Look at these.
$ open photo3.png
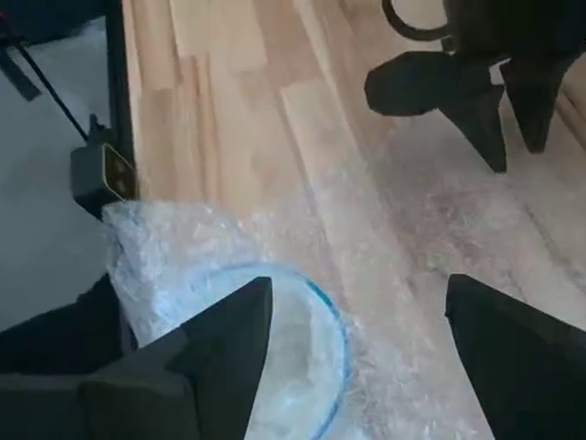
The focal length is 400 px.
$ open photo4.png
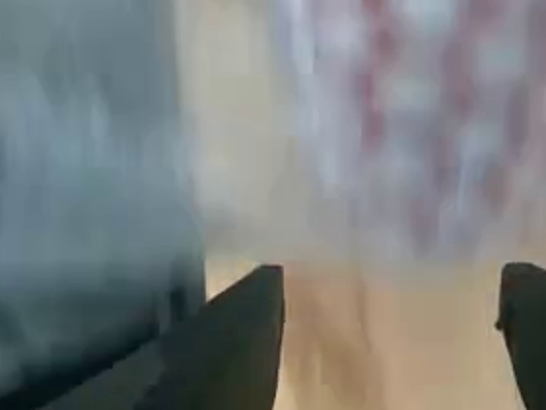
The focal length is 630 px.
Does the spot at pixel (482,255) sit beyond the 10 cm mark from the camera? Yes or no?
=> Yes
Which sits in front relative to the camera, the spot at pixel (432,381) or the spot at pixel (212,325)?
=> The spot at pixel (212,325)
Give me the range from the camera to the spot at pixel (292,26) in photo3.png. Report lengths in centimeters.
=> 42.3 cm
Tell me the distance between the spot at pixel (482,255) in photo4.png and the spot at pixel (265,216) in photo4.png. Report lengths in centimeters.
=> 7.5 cm
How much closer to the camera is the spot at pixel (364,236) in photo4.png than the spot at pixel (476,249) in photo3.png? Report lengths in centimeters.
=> 7.6 cm
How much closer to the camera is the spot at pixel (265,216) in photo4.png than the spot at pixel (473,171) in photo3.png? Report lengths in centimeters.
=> 9.4 cm
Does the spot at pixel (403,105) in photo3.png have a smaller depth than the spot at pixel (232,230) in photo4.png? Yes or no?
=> No
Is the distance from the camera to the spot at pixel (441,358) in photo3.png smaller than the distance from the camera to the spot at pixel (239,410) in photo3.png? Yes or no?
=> No
